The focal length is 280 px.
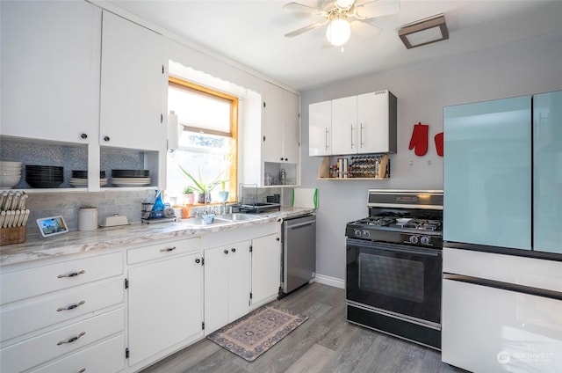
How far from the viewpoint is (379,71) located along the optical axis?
322 centimetres

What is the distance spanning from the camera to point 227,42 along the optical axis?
8.30 feet

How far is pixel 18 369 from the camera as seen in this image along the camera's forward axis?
1.40 meters

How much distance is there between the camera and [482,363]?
1902 millimetres

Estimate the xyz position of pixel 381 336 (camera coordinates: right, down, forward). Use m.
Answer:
(0.89, 1.33, 2.45)

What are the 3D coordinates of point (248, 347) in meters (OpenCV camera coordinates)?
(-0.26, 1.30, 2.22)

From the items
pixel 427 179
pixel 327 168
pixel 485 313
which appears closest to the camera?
pixel 485 313

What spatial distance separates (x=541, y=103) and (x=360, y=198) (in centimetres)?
192

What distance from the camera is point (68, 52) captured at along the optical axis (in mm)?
1795

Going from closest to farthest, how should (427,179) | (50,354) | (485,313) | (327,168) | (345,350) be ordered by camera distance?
(50,354)
(485,313)
(345,350)
(427,179)
(327,168)

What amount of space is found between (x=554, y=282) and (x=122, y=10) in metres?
3.42

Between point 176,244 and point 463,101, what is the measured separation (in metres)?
3.01

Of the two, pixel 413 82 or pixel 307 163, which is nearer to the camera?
pixel 413 82

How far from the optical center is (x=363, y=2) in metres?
1.90

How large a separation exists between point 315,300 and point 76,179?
2585 millimetres

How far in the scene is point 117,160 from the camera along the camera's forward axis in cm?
234

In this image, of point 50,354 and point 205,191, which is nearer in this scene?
point 50,354

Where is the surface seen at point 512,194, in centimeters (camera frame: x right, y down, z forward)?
(151, 5, 180)

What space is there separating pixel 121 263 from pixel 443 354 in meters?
2.37

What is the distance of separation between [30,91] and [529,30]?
3.74 meters

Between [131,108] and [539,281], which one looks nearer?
[539,281]

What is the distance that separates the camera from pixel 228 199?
11.1 feet

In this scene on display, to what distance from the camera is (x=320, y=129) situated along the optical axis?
3.41 metres
